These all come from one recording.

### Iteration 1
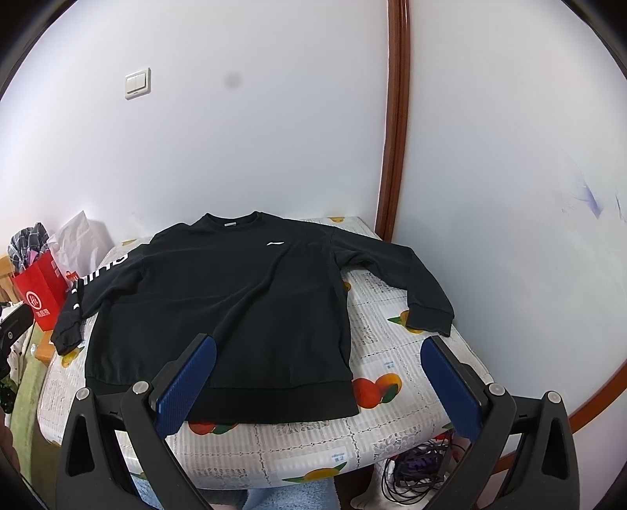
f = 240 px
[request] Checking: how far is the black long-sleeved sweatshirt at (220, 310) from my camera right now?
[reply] About 427 mm.

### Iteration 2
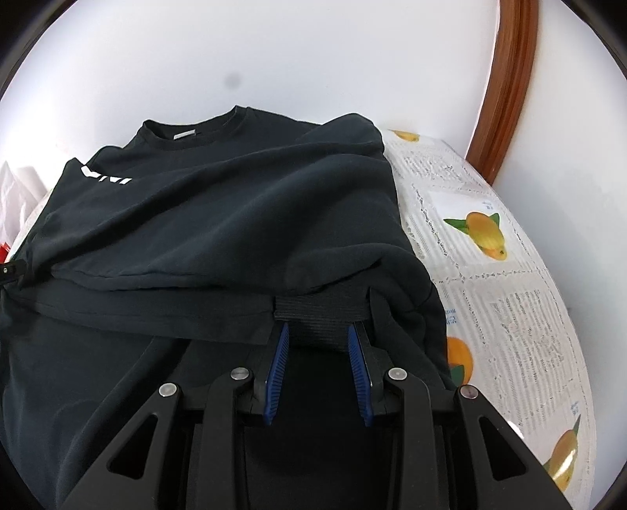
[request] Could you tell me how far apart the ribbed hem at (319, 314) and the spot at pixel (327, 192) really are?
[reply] About 71 mm.
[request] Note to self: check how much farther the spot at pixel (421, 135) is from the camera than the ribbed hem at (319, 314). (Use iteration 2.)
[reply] About 243 mm.
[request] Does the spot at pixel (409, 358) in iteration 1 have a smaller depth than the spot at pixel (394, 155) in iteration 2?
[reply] No.
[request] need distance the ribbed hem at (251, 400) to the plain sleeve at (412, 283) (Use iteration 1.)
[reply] About 410 mm.
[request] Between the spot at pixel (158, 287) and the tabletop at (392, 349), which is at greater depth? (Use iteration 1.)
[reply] The spot at pixel (158, 287).
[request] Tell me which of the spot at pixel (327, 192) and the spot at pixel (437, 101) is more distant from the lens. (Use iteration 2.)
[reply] The spot at pixel (437, 101).
